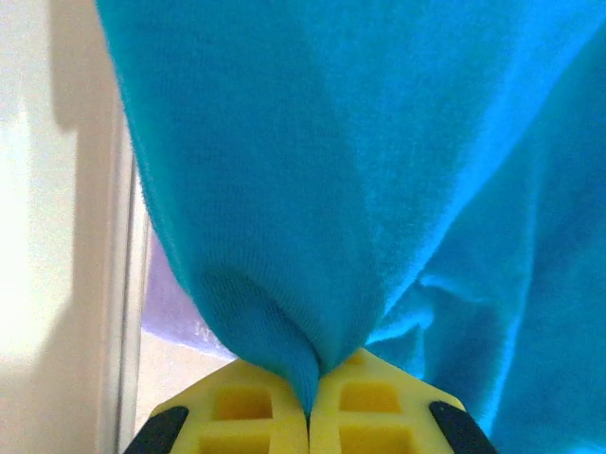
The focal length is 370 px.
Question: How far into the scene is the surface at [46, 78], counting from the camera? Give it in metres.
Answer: Looking through the camera, the surface at [46, 78] is about 0.205 m away.

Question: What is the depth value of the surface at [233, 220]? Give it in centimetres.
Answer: The camera is separated from the surface at [233, 220] by 6.7 cm.

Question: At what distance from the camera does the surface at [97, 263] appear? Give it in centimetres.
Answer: Measured from the camera, the surface at [97, 263] is 22.9 cm away.

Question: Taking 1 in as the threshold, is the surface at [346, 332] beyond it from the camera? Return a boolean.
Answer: true

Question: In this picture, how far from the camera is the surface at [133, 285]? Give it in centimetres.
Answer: Looking through the camera, the surface at [133, 285] is about 22.3 cm away.

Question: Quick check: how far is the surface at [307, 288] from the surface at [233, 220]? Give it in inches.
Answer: Between the surface at [307, 288] and the surface at [233, 220], the distance is 0.7 in.

